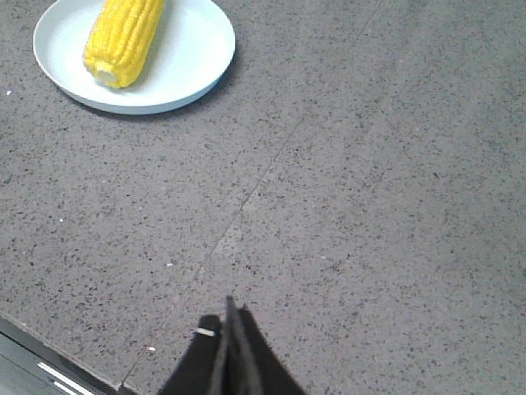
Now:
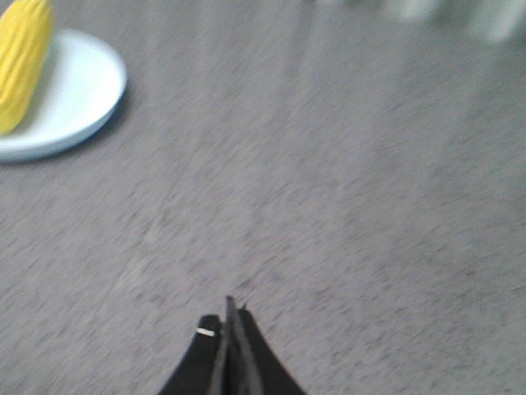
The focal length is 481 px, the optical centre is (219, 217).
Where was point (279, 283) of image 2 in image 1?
[367, 271]
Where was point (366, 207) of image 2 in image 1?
[466, 206]
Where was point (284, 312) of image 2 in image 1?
[368, 300]
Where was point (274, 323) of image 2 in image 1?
[357, 310]
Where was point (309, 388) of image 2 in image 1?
[383, 375]
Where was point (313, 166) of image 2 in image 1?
[417, 154]
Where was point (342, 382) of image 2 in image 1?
[415, 375]
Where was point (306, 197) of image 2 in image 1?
[405, 187]
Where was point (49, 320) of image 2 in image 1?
[157, 271]
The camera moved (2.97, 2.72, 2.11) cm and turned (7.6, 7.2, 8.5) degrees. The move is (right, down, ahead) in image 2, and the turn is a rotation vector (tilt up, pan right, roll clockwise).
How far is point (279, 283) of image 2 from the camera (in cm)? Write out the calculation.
Same point in image 1: (367, 271)
Lens distortion: small
With the camera's turn undone = (367, 271) rotated by (-7.6, -7.2, -8.5) degrees = (316, 316)
Shift in x = 316 - 279 = 37 px
Pixels from centre = 316 - 219 = 97 px
Depth = (focal length * move right - pixels from centre * move ahead) / shift = (481 * 2.97 - 97 * 2.11) / 37 = (1428.57 - 204.67) / 37 = 1223.9 / 37 = 33.1 cm
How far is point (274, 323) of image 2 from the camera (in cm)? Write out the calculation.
Same point in image 1: (357, 310)
Lens distortion: small
With the camera's turn undone = (357, 310) rotated by (-7.6, -7.2, -8.5) degrees = (314, 357)
Shift in x = 314 - 274 = 40 px
Pixels from centre = 314 - 219 = 95 px
Depth = (focal length * move right - pixels from centre * move ahead) / shift = (481 * 2.97 - 95 * 2.11) / 40 = (1428.57 - 200.45) / 40 = 1228.12 / 40 = 30.7 cm
